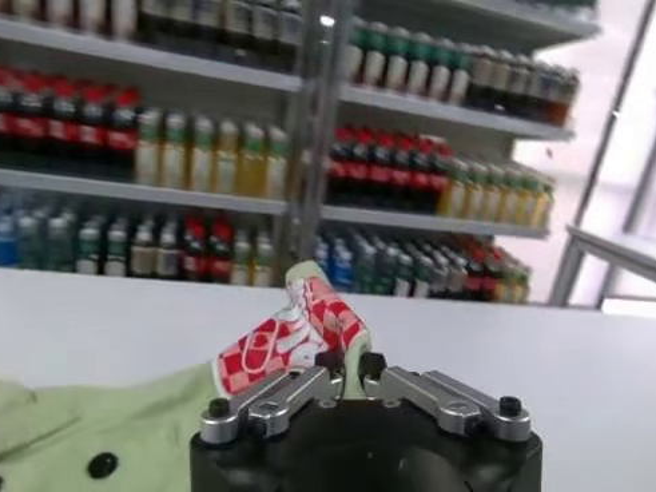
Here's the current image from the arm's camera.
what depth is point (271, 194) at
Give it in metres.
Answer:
1.35 metres
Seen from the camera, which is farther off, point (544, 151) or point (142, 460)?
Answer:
Point (544, 151)
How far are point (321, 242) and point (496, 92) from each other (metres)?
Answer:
0.77 metres
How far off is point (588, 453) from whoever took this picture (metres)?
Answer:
0.36 metres
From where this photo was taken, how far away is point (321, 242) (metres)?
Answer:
1.53 metres
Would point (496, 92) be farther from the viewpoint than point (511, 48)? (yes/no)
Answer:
No
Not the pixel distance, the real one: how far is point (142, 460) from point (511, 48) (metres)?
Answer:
1.94 metres
